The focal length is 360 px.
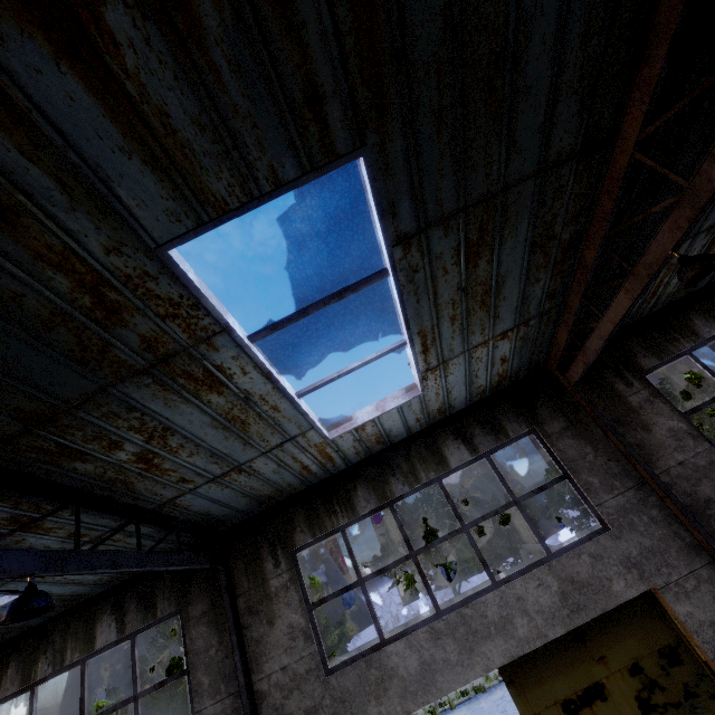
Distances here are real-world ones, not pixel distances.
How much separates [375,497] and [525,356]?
4159 mm

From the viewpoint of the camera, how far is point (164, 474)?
5422mm

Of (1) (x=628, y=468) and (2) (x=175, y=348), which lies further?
(1) (x=628, y=468)

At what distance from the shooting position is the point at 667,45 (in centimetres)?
320

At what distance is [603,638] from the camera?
5.77 metres

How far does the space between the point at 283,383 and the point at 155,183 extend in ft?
9.32

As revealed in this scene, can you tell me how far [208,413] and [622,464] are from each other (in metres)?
7.30

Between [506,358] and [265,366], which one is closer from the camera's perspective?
[265,366]

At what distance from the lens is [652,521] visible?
6.17 m

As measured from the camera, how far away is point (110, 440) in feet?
14.6

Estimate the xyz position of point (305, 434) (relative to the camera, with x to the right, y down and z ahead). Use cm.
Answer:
(-89, 131, 612)

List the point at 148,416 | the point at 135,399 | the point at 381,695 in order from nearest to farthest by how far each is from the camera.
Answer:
the point at 135,399 < the point at 148,416 < the point at 381,695

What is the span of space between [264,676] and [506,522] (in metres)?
23.3

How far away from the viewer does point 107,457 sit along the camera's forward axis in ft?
15.3

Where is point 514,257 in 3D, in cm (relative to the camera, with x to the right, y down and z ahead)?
(212, -135, 483)

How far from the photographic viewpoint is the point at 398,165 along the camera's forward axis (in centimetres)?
329

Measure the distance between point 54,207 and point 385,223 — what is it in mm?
2706

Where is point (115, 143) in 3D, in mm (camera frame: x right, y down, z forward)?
(-1644, -1454, 2430)

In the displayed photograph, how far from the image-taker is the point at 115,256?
9.66 feet

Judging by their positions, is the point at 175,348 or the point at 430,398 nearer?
the point at 175,348

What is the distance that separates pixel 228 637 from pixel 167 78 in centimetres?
844

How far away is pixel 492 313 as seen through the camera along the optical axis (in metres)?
5.60

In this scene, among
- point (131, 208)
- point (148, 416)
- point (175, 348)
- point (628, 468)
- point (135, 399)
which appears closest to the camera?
point (131, 208)
